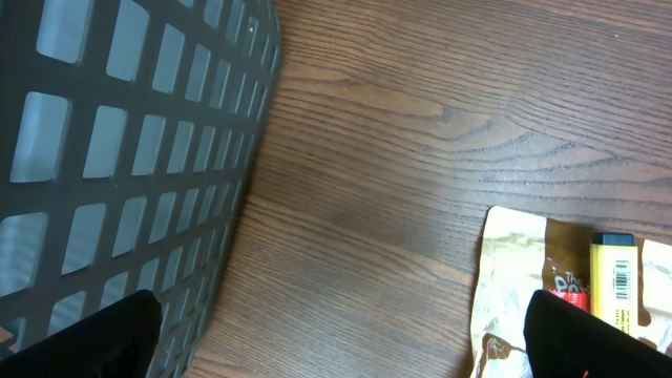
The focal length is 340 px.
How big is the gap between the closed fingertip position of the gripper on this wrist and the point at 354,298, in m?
0.212

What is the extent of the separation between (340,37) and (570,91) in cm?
18.5

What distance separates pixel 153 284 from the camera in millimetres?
176

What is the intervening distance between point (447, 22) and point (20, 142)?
278 mm

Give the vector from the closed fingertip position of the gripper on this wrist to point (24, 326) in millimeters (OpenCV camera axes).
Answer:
(-94, 7, 7)

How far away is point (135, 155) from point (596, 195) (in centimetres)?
30.5

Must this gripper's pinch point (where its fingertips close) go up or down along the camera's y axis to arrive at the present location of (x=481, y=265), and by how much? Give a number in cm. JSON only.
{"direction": "down", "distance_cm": 2.5}

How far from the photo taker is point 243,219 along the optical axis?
1.023 feet

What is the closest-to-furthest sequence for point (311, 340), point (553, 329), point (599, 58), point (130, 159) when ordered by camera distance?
point (553, 329)
point (130, 159)
point (599, 58)
point (311, 340)

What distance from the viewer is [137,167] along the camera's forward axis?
133 mm

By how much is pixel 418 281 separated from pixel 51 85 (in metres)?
0.265

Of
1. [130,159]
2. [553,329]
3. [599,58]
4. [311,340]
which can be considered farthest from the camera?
[311,340]

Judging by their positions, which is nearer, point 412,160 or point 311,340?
point 412,160

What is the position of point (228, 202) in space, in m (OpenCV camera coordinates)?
(-0.084, 0.009, 0.263)

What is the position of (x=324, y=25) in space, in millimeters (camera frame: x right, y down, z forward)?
(-11, -139, 288)

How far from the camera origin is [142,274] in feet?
0.534

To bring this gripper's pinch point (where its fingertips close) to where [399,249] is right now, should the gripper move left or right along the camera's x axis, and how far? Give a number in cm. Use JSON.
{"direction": "right", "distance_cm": 5.3}

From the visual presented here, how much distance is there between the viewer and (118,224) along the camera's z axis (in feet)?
0.433

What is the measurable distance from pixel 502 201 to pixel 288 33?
228 millimetres

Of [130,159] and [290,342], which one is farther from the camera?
[290,342]

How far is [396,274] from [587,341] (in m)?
0.226

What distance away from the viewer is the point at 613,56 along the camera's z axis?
0.824 feet

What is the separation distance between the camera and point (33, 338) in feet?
0.349

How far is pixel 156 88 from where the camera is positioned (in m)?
0.131

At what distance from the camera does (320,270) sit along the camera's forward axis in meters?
0.302

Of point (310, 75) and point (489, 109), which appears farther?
point (310, 75)

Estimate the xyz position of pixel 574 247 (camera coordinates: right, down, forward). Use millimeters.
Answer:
(181, 44, 259)
